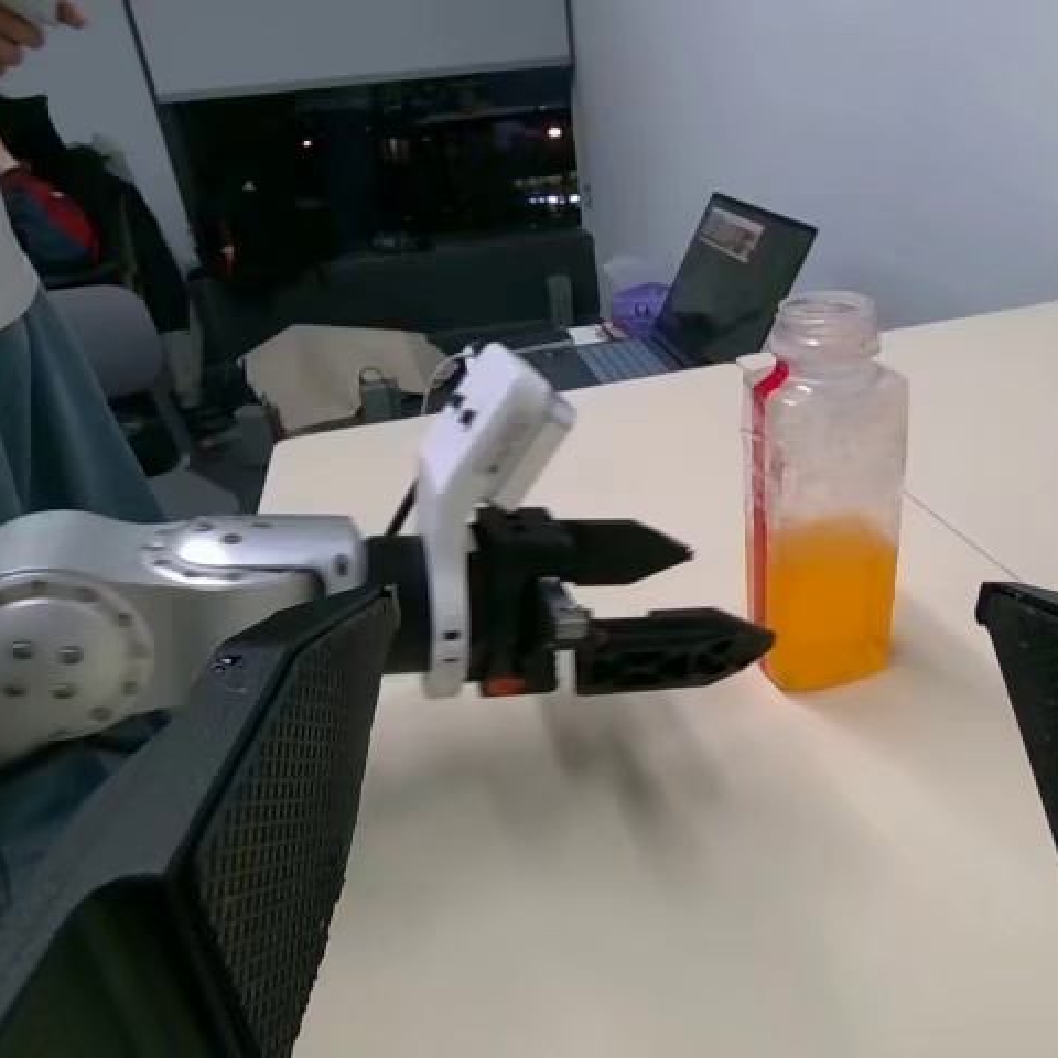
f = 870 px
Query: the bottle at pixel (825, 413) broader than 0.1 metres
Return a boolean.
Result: False
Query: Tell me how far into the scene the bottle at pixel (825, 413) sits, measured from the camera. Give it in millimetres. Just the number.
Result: 316
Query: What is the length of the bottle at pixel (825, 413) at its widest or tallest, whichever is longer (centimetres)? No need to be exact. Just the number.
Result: 16
